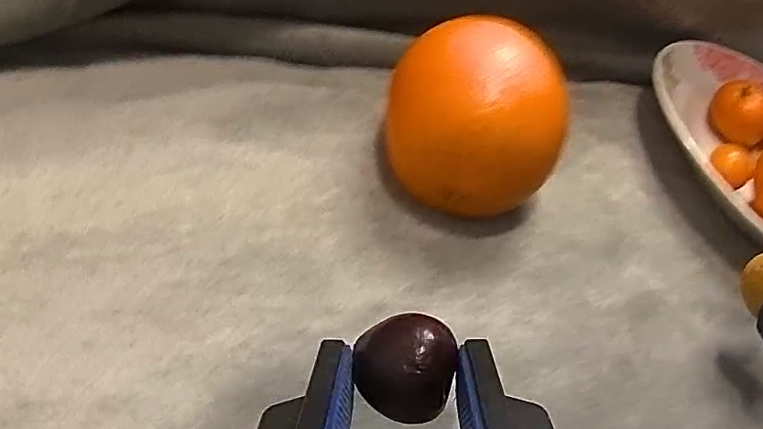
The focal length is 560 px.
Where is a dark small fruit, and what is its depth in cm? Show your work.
Pixel: (408, 354)
Edges: (405, 313), (405, 423)
Span in the image = 423 - 313 = 110 px
True span: about 2.5 cm
Distance from the camera = focal length * true span / span in the image = 560 * 2.5 / 110 = 12.7 cm
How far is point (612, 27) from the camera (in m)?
0.278
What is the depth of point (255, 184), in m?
0.186
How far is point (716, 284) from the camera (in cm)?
20.6
